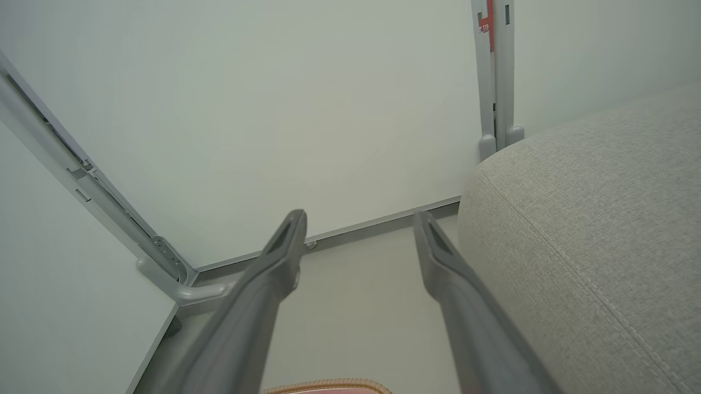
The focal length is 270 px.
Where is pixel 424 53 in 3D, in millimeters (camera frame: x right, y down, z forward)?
(159, -304, 569)

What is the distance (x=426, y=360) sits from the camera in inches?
20.33

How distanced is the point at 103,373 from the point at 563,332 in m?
0.814

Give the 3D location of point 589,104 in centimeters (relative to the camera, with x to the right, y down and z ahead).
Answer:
(57.5, -22.1, 62.2)

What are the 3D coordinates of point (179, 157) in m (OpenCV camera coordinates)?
(-0.433, -0.099, 0.675)

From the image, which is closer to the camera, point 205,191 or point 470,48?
point 470,48

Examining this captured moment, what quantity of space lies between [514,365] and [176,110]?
29.40 inches

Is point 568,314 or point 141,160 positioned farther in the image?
point 141,160

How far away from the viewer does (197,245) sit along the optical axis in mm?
833

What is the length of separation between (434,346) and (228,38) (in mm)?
749

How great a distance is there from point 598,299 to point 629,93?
0.694 meters

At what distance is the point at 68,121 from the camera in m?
0.609

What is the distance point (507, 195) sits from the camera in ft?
1.111

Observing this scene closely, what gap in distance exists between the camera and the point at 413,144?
2.212 feet

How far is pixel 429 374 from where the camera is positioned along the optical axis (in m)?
0.495

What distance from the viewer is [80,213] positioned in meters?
0.582

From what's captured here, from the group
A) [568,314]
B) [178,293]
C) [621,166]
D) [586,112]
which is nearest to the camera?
[568,314]

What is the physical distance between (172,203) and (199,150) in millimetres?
199

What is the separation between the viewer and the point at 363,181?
729 mm

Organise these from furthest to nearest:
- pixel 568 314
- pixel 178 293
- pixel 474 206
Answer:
pixel 178 293, pixel 474 206, pixel 568 314

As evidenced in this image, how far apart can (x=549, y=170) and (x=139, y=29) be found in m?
0.756

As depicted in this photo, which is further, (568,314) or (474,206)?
(474,206)

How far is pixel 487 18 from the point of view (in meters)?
0.539
